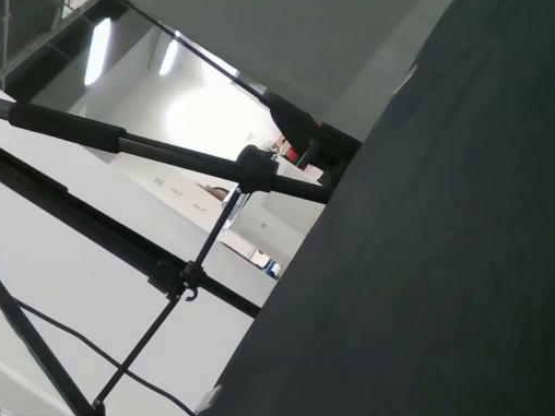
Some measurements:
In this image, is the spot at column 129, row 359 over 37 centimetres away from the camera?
Yes.

